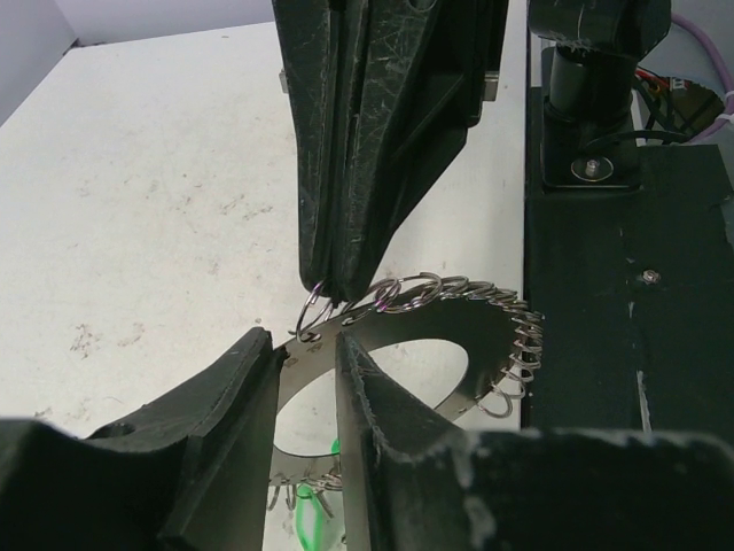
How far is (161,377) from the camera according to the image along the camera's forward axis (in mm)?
368

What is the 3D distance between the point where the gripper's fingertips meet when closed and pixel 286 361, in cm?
1.2

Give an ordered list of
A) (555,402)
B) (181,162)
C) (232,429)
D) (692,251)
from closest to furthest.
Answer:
(232,429)
(555,402)
(692,251)
(181,162)

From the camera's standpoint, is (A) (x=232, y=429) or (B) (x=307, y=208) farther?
(B) (x=307, y=208)

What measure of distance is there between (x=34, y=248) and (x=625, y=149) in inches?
22.20

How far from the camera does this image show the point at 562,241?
38.4 cm

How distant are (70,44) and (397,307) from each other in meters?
0.938

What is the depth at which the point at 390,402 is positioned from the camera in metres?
0.089

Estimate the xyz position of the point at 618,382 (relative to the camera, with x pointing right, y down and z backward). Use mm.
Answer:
(152, 65, -314)

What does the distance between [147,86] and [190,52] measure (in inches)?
3.37

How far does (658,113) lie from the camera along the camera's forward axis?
45.4 cm

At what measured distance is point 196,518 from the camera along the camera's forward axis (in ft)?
0.200

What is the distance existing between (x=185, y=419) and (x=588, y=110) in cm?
43.7

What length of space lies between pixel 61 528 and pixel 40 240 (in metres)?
0.564

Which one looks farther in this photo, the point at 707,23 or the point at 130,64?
the point at 130,64

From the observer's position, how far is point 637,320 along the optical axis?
1.104ft

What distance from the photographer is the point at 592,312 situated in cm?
34.5

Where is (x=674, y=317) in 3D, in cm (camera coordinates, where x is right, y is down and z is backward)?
(19.5, 2.7, -33.4)

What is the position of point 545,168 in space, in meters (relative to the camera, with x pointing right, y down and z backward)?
(0.145, -0.088, -0.422)

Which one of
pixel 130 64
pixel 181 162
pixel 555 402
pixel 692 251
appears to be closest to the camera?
pixel 555 402

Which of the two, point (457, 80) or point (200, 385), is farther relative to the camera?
point (457, 80)

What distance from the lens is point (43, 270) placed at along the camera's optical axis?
1.527ft

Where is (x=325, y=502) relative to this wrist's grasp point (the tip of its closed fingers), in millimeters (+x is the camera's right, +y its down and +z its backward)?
(-6, 116, -144)

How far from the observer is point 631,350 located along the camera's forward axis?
0.325 metres

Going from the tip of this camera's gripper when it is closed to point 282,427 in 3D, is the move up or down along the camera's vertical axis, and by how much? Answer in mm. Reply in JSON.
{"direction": "down", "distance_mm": 84}

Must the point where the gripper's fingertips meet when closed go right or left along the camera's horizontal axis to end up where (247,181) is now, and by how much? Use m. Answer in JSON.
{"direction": "left", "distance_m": 0.101}

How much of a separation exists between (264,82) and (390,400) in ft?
1.925
